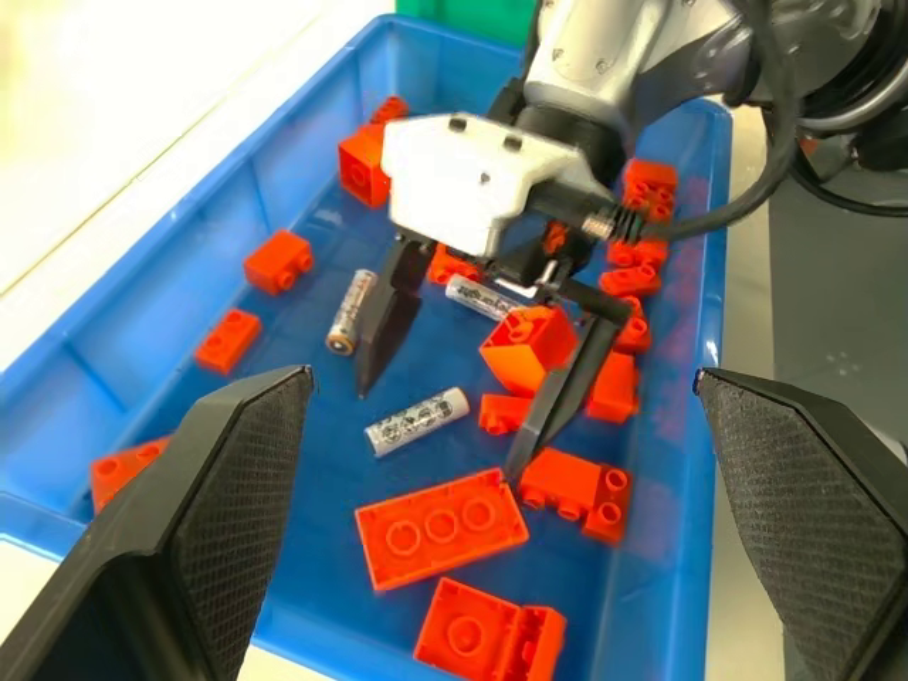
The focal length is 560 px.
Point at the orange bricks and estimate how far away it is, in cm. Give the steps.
Pixel: (440, 527)
Opposite edges: (364, 552), (517, 505)
Span in the image = √((517 - 364)² + (552 - 505)²) = 160 px
Real span ≈ 6.0 cm
Distance from the camera = focal length · real span / span in the image = 560 · 6.0 / 160 = 21.0 cm
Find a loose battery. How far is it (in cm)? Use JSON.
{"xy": [416, 420], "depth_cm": 23.9}
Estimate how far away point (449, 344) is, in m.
0.271
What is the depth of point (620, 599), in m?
0.194
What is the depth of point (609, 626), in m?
0.195
